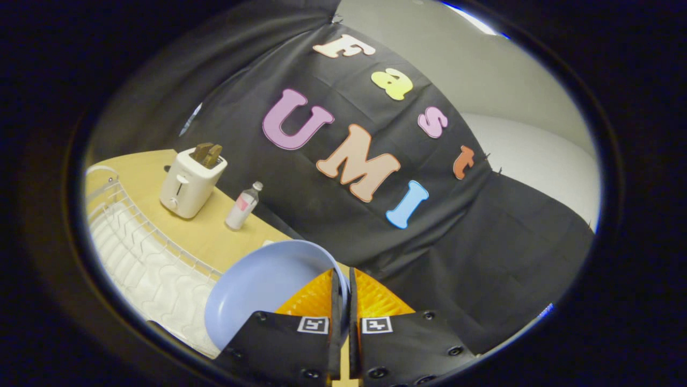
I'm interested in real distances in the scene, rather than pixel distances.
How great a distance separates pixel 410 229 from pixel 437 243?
279 millimetres

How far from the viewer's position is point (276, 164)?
0.790 meters

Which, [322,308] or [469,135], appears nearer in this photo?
[322,308]

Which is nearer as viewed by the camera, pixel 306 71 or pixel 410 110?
pixel 306 71

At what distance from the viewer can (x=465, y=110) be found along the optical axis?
1774 millimetres

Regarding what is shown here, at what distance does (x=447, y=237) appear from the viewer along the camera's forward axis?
104.6 cm

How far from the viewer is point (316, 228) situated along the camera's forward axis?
36.08 inches

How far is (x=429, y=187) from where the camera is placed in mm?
1001

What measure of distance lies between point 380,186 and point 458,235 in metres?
0.678

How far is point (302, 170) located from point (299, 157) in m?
0.071

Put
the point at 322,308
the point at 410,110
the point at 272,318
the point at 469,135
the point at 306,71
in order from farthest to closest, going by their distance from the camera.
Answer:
the point at 469,135, the point at 410,110, the point at 306,71, the point at 322,308, the point at 272,318

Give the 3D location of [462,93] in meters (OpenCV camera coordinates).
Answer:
(1.553, -1.631, 1.511)

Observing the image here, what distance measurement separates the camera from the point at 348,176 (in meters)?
0.879

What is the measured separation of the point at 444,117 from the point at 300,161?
97.9 cm

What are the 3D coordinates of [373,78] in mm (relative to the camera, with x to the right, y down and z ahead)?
(157, -807, 768)

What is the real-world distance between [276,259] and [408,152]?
926 mm

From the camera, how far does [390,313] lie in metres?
0.072

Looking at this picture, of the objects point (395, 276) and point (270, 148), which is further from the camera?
point (395, 276)

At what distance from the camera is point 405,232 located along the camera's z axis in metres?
1.004

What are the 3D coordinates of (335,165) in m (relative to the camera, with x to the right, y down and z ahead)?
(-0.054, -0.199, 0.852)

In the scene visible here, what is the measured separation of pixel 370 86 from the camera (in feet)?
2.554

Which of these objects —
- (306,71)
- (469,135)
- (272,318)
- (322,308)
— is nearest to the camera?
(272,318)

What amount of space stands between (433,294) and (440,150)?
1023mm
